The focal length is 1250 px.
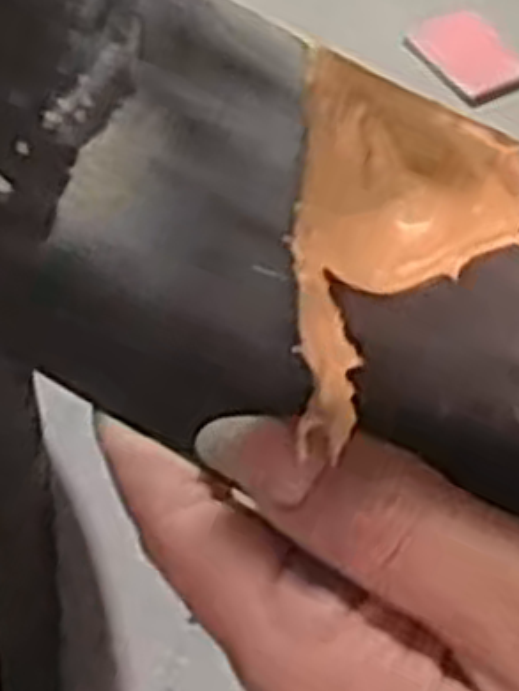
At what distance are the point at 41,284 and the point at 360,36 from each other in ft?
3.040

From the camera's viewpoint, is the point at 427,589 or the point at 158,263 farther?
the point at 158,263

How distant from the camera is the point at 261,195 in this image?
0.733 ft

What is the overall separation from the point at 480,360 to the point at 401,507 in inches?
1.25

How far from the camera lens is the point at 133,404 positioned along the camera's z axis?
230 millimetres

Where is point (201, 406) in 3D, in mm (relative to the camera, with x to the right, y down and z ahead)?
(-11, 11, 225)

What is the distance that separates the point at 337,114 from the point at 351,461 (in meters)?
0.057

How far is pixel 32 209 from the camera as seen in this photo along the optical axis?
236mm

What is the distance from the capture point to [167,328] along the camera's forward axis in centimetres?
22.8

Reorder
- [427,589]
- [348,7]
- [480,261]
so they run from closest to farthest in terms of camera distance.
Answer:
[427,589], [480,261], [348,7]

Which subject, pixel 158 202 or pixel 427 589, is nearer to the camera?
pixel 427 589

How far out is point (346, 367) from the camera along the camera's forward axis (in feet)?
0.699

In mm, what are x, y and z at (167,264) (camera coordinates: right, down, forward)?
(-17, -14, 228)

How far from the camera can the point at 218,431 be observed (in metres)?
0.222

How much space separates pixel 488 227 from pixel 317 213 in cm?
2.8

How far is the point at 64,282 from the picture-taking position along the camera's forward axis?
234 millimetres

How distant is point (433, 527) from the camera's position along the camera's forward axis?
0.623 feet

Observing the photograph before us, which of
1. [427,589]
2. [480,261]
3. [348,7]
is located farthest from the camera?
[348,7]

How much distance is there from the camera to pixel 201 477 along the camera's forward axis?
0.222 meters

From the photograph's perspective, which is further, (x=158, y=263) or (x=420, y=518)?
(x=158, y=263)

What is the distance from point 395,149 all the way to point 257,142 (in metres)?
0.029

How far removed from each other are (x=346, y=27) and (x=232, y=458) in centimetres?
95.4

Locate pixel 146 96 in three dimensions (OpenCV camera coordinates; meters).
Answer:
(-0.020, -0.044, 0.230)
